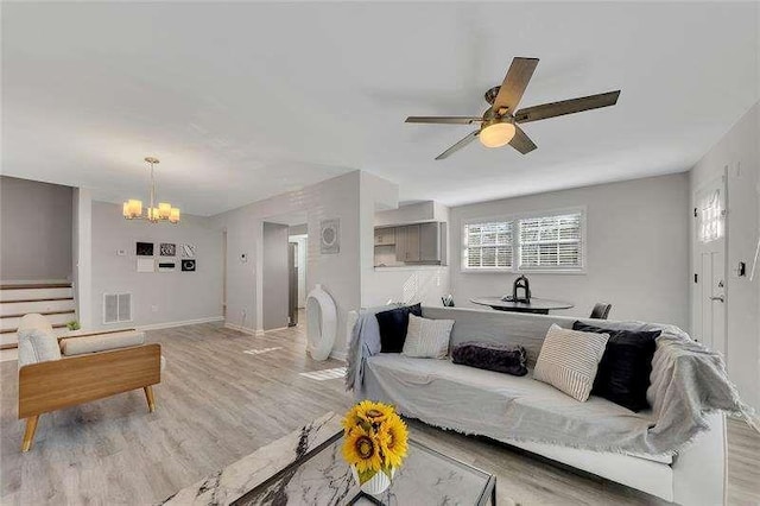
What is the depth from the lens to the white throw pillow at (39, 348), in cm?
209.2
